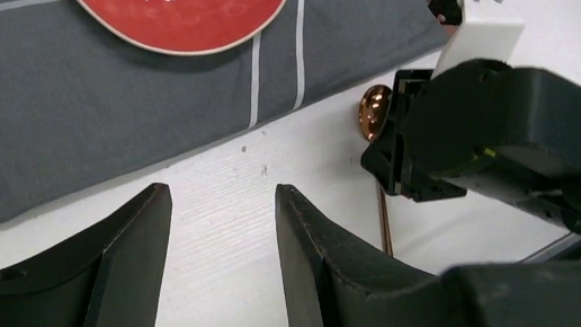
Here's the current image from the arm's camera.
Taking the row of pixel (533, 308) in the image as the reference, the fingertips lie above it.
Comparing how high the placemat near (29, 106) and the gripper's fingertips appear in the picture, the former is higher.
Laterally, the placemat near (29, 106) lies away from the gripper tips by 16.2 centimetres to the left.
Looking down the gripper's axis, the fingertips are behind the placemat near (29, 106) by 16.7 centimetres.
